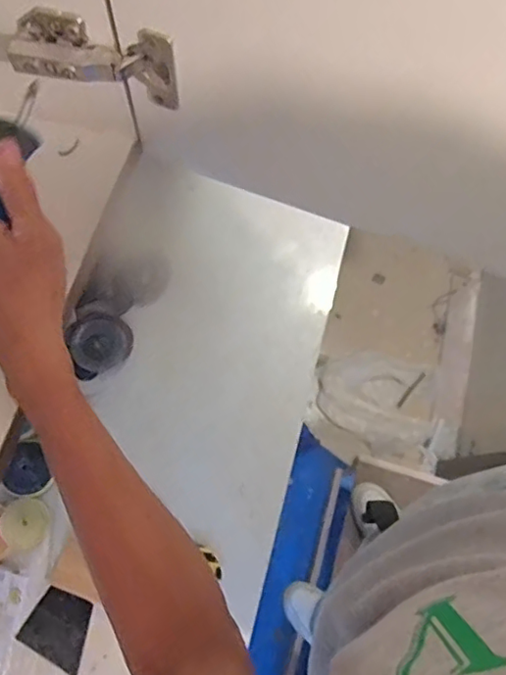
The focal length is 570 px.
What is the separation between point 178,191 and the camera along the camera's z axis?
3.556 ft

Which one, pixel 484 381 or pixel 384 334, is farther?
pixel 384 334

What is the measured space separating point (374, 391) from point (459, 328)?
0.396 metres

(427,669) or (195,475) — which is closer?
(427,669)

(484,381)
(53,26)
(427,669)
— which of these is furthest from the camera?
(484,381)

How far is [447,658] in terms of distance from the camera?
0.214m

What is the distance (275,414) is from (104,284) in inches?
15.83

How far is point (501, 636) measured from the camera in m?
0.211

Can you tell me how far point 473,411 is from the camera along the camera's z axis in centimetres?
191.3

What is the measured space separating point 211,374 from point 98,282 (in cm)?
27.1

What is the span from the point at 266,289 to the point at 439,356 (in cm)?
119.4

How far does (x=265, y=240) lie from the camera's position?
3.685ft

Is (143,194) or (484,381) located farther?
(484,381)

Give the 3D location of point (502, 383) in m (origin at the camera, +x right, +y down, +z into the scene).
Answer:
(0.794, 0.147, 1.813)

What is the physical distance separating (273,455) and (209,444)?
0.120m

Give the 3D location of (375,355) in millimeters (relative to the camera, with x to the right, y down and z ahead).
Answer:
(436, 63, 2038)

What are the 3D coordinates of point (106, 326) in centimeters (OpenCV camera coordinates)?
(-27.0, -2.0, 104.9)

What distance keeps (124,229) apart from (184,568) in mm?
803

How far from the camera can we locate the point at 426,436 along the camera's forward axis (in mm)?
1958

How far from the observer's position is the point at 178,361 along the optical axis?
1.059 metres

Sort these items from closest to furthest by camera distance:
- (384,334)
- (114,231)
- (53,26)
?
(53,26), (114,231), (384,334)

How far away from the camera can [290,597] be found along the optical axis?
128.3 centimetres

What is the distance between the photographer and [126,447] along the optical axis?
96.9cm
